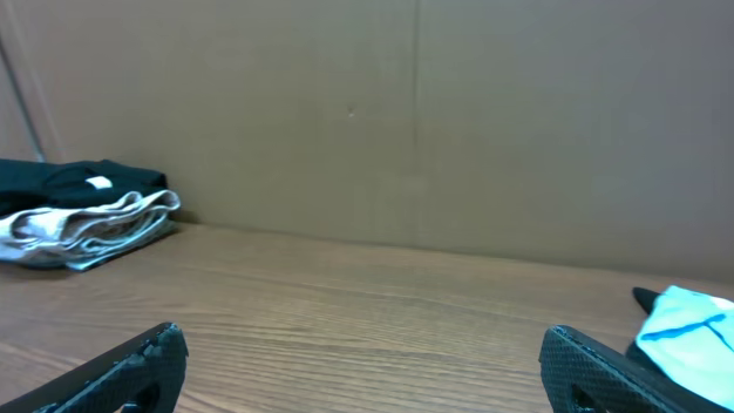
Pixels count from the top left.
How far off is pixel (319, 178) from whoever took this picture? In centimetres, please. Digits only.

66

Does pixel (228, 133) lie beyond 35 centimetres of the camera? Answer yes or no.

yes

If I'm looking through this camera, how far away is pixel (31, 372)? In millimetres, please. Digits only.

386

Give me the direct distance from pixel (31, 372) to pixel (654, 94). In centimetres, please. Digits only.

78

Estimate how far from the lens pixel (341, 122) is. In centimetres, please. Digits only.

61

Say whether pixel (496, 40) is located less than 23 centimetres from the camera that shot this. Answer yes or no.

no

